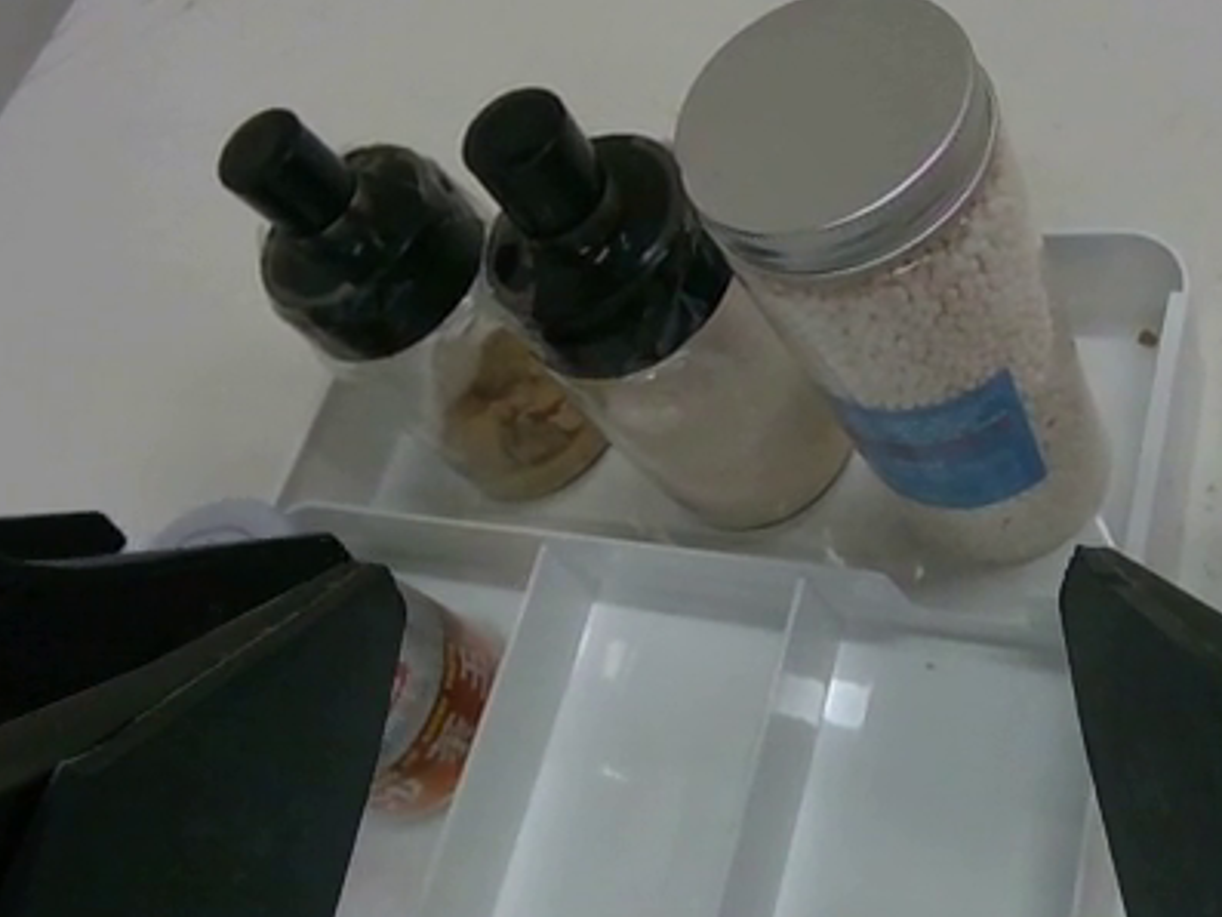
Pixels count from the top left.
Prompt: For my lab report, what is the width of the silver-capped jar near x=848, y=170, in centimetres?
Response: Best guess: 5.2 centimetres.

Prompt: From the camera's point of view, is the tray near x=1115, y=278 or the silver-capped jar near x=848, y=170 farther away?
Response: The tray, by depth.

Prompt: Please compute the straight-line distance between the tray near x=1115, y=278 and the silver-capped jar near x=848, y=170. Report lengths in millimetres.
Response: About 142 millimetres, straight-line.

